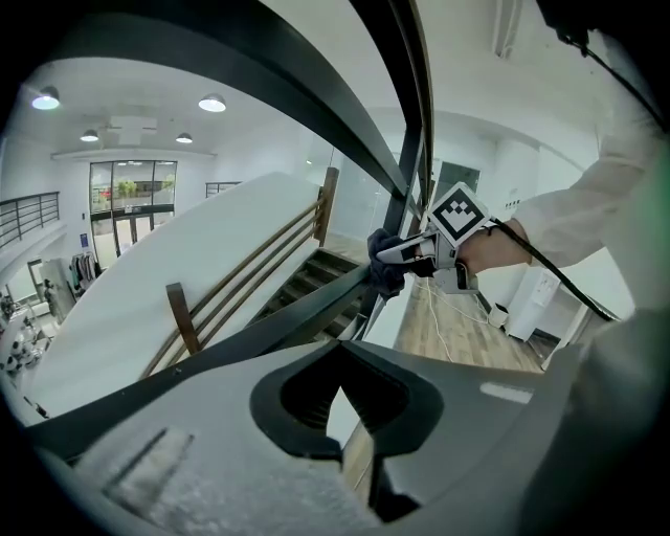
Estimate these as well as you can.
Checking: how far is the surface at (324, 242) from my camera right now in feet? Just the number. 8.5
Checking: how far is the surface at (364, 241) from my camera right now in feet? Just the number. 13.5
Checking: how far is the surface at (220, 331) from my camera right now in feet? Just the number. 4.8
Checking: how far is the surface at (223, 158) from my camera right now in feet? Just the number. 13.5
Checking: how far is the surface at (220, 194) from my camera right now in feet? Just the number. 3.7
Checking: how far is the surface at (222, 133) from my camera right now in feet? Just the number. 12.2
